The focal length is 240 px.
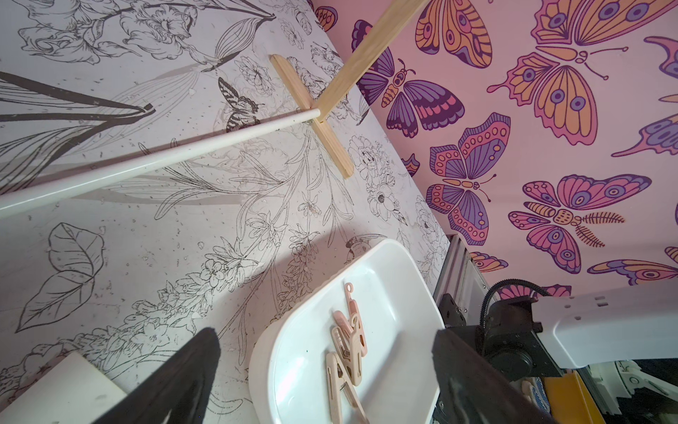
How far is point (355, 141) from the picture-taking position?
484mm

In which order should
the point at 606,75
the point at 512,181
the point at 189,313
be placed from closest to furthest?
the point at 189,313 < the point at 606,75 < the point at 512,181

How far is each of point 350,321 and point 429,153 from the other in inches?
18.48

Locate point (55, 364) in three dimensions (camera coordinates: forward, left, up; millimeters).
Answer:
(148, 171, -93)

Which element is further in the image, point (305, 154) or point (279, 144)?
point (305, 154)

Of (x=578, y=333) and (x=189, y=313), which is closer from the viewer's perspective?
(x=189, y=313)

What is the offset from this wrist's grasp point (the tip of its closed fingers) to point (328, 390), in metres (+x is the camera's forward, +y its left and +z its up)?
(0.154, -0.001, -0.129)

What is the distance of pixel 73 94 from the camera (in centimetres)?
20.6

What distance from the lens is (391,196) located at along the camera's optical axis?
49.3 cm

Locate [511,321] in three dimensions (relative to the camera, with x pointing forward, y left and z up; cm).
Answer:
(31.1, -24.1, -13.9)

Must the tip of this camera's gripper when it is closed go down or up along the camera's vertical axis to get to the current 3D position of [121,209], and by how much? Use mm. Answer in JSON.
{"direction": "up", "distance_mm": 49}

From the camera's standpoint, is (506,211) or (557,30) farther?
(506,211)

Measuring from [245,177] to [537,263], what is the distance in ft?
2.181

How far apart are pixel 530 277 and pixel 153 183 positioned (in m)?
0.762

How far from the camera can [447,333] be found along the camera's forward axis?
8.8cm

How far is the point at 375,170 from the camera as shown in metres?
0.490

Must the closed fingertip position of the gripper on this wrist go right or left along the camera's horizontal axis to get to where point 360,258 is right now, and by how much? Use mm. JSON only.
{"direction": "right", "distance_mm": 35}

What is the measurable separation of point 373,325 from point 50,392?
298mm

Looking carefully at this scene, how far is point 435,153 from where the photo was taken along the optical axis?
0.595 meters

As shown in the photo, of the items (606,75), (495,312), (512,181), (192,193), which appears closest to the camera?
(192,193)

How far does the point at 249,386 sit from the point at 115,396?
89 mm

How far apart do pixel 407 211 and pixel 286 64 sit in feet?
1.164

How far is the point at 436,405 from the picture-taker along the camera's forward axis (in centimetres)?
33.6

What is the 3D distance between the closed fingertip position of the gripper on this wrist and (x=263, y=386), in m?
0.105

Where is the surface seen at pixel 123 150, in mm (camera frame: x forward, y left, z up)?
(215, 185, 49)

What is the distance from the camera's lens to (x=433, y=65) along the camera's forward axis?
531 mm

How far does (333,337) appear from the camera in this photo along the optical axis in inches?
10.80
